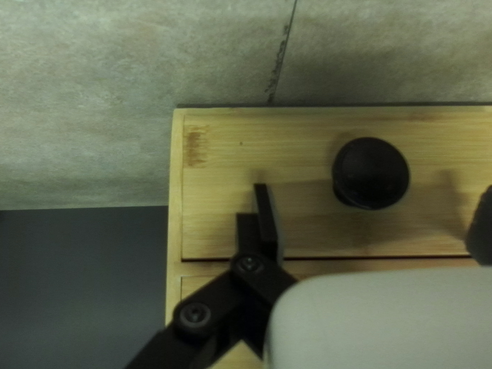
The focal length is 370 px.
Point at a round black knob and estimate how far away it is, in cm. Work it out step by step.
Pixel: (370, 168)
Opposite edges: (332, 173), (409, 173)
Size in the image = 409 − 332 = 77 px
Actual size ≈ 3.2 cm
Depth = focal length × actual size ÷ size in the image = 370 × 3.2 ÷ 77 = 15.4 cm
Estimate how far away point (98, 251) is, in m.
0.414
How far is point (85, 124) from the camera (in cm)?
20.7
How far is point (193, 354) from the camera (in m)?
0.089
